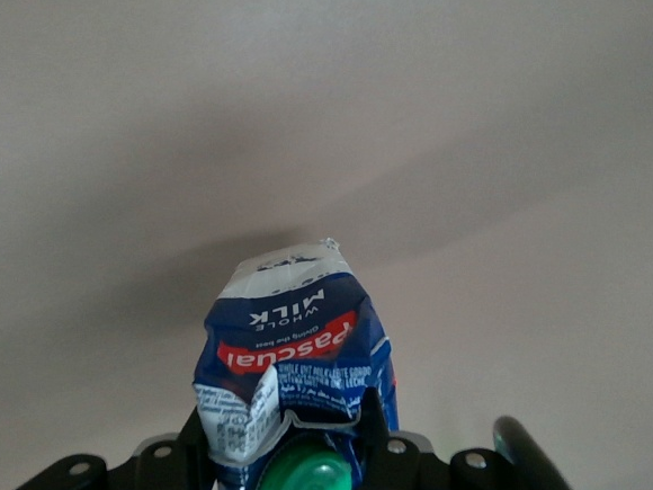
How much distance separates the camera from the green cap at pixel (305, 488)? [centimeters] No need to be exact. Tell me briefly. That's 13 centimeters.
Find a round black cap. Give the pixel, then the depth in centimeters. I can't see the round black cap here.
